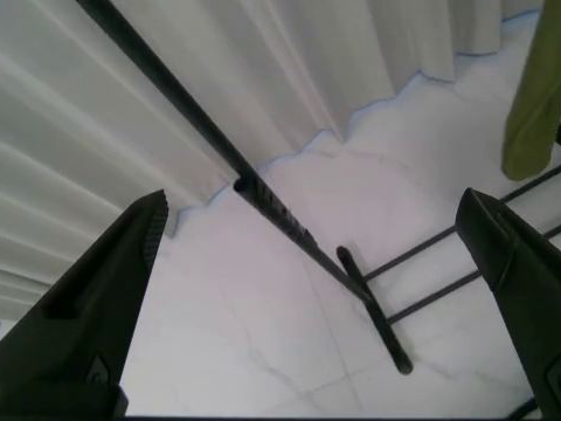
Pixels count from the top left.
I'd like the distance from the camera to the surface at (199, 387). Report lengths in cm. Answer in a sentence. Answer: The camera is 119.8 centimeters from the surface at (199, 387).
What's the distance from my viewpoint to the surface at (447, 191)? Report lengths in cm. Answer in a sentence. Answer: That's 115.1 centimeters.
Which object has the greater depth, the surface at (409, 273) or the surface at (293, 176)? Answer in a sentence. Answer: The surface at (293, 176) is further away.
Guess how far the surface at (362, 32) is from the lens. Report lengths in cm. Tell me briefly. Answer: Close to 114.3 centimeters.
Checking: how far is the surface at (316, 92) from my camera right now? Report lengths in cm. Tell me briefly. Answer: Approximately 122.2 centimeters.
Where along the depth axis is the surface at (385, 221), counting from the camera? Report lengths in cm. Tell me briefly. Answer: Estimated at 118.9 centimeters.
